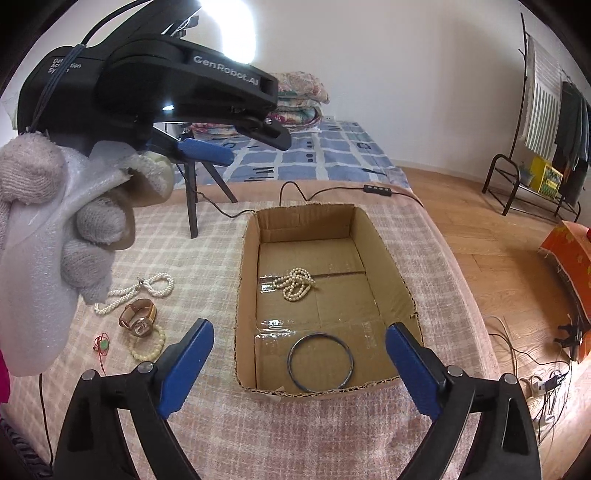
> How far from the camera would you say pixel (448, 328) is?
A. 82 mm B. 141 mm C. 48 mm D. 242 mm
D.
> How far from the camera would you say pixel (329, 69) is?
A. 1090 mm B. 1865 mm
A.
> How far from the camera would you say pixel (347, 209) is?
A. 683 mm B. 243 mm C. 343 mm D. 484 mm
C.
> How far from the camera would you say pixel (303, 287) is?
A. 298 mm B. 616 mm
A.
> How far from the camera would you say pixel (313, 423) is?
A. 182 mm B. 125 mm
A.
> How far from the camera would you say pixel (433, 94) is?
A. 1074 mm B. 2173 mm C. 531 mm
A.
